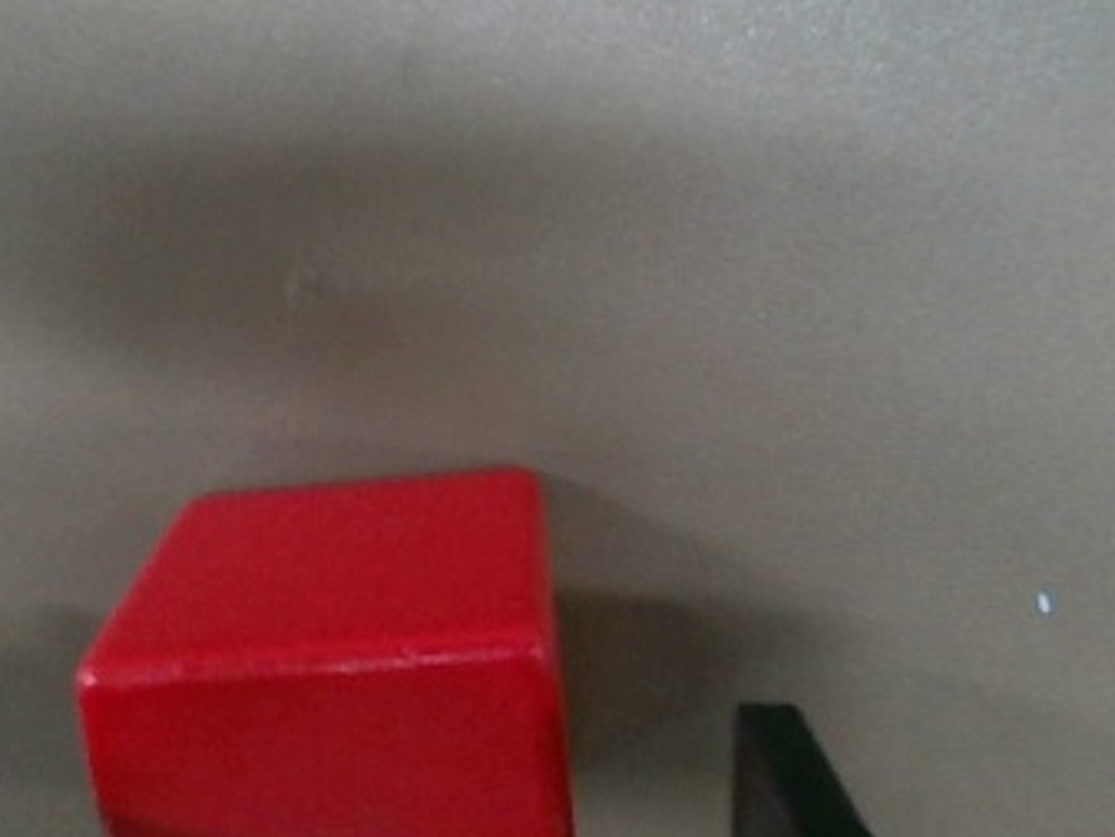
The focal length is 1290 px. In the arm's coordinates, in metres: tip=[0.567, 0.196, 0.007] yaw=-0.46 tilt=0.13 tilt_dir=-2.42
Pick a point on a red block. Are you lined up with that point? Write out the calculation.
Red block: pixel (319, 689)
Going straight down, the gripper lands at: (363, 734)
Gap right in the image ~ 0.000 m
Gap up in the image ~ 0.025 m
Image right, in the arm's axes = (cos(yaw), sin(yaw)) = (cos(-0.46), sin(-0.46)) = (0.896, -0.444)
Image up, in the arm's axes = (-sin(yaw), cos(yaw)) = (0.444, 0.896)
Move = gap right * image right + gap up * image up = 0.000 * (0.896, -0.444) + 0.025 * (0.444, 0.896) = (0.011, 0.022) m
Target = tip + move = (0.567, 0.196) + (0.011, 0.022) = (0.578, 0.218) m
Length of the move = sqrt(0.011**2 + 0.022**2) = 0.025 m
Lined up (within 0.02 m)? 0.025 >= 0.02, so no
